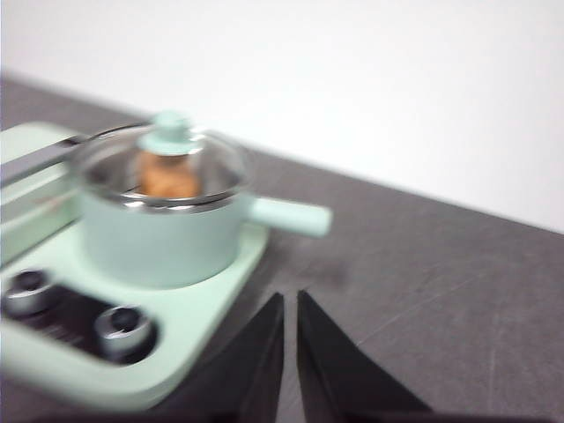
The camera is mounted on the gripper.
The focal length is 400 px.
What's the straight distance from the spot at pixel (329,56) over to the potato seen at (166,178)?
0.438 m.
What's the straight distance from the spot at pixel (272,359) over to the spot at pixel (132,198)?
0.246 m.
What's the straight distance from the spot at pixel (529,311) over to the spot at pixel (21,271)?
0.551 m.
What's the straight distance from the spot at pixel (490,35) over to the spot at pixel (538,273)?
0.363 m.
